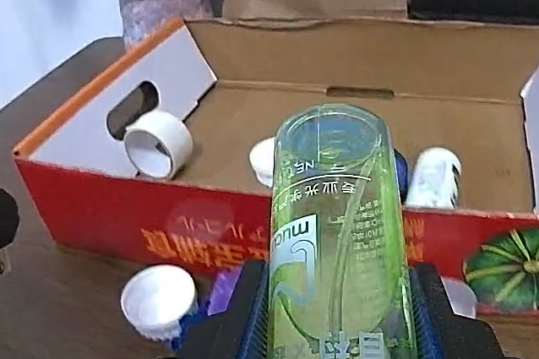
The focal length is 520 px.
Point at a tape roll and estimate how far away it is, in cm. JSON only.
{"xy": [157, 143], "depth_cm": 35.3}
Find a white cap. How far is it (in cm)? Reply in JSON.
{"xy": [157, 296], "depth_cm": 24.4}
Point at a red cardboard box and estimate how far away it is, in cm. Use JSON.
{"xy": [532, 235], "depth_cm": 20.3}
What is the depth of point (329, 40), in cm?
42.2
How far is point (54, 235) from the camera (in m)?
0.30
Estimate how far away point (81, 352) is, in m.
0.23
